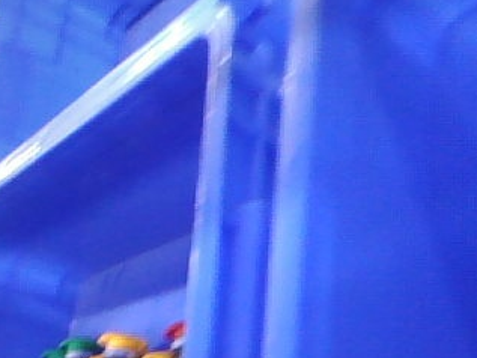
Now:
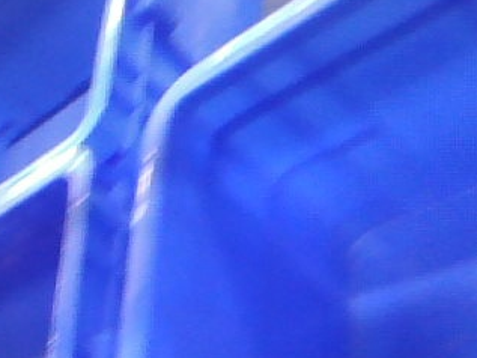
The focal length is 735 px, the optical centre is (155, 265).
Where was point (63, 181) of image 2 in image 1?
[203, 42]
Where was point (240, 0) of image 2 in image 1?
out of view
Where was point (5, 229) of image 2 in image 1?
[137, 104]
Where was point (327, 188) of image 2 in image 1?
out of view
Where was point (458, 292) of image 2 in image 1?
out of view
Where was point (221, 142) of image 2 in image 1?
out of view
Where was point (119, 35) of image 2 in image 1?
out of view
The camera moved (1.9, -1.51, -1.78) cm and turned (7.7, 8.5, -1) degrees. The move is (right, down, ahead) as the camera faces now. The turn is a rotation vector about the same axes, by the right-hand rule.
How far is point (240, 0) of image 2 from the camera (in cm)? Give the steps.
Match in image 1: out of view, so can't triangulate
Estimated depth ≈ 58.4 cm
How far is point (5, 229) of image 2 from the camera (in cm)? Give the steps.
Match in image 1: (137, 104)
Lens distortion: small
Without the rotation = (137, 104) rotated by (-7.7, -8.5, 1) degrees = (30, 203)
Disparity in y = 203 - 229 = -26 px
Pixels from centre = 203 - 265 = -62 px
Depth = (focal length · move down - pixels from centre · move ahead) / disparity = (735 · (-1.51) - (-62) · (-1.78)) / (-26) = (-1109.85 - 110.36) / (-26) = -1220.21 / (-26) = 46.9 cm
